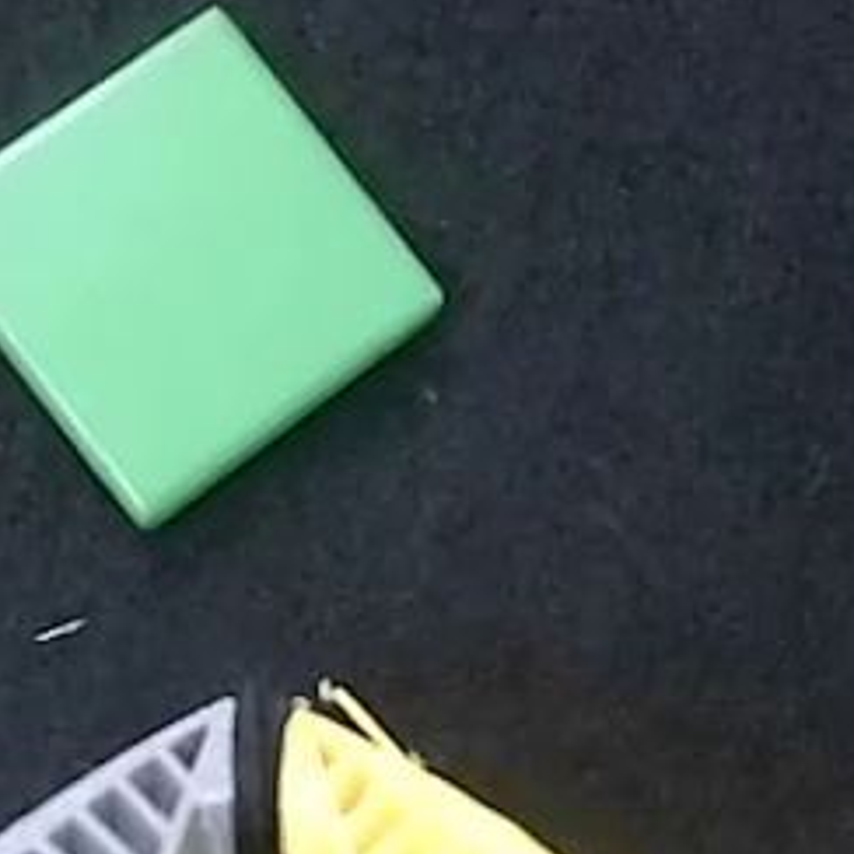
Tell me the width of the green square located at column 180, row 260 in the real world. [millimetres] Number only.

35

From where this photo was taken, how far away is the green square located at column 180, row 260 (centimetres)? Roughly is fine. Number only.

14

